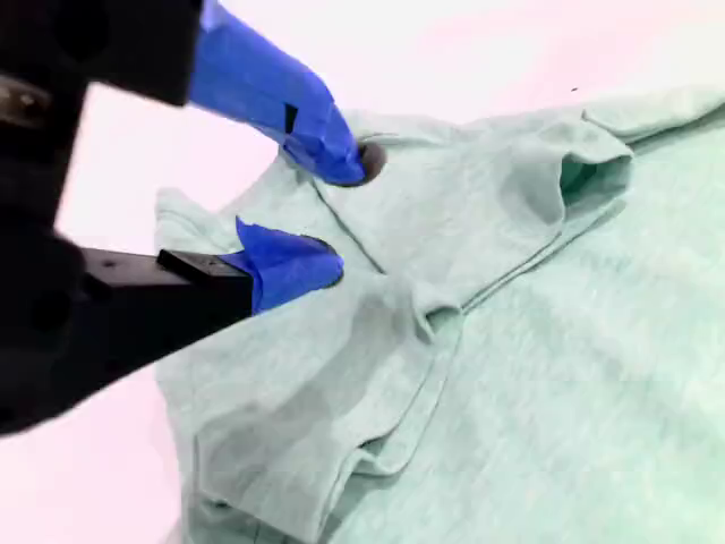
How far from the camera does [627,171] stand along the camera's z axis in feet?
0.550

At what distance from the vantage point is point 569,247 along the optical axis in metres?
0.155

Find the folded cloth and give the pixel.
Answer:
(510, 341)

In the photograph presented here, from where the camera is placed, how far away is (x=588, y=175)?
17.4 cm
